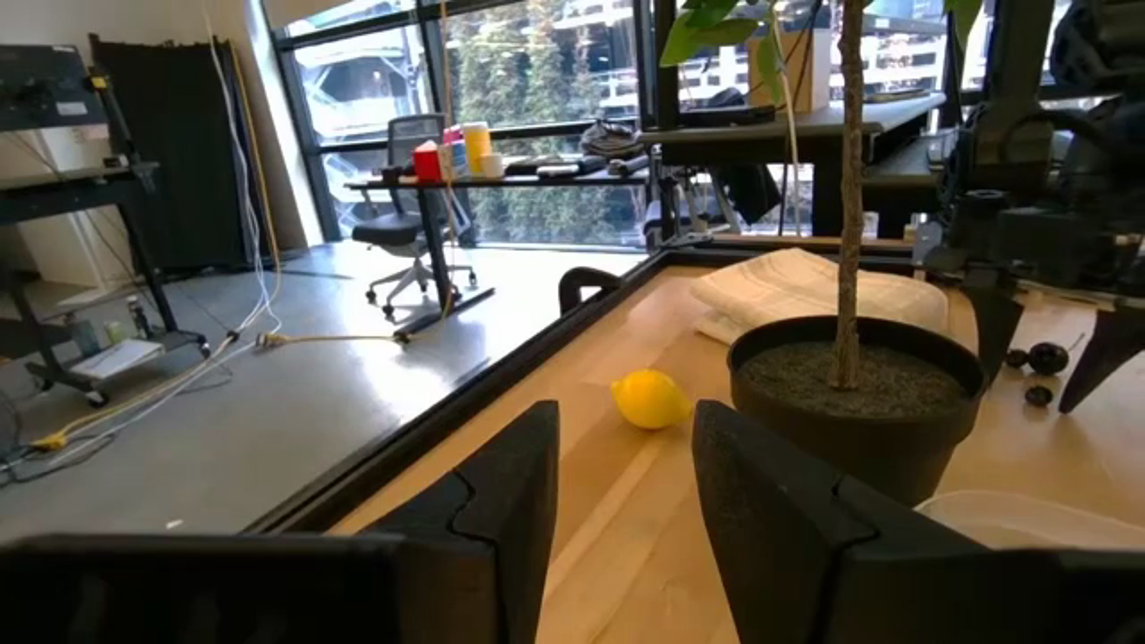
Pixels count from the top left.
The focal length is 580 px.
Q: The lemon — how wide is it in reality (millimetres)? Roughly is fine.
A: 47mm
